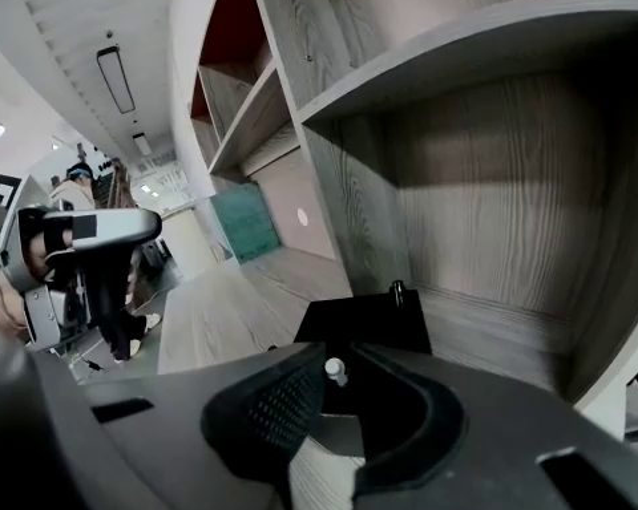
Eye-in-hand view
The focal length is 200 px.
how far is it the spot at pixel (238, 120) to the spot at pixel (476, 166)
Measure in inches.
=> Approximately 12.8 in.
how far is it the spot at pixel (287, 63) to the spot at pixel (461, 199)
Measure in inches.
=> Approximately 9.4 in.
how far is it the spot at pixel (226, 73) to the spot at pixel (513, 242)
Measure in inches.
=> Approximately 24.2 in.
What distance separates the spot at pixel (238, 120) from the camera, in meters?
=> Approximately 0.260 m.
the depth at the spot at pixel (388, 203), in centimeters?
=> Approximately 25.5 cm.
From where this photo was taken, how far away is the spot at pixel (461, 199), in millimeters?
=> Approximately 198 mm.
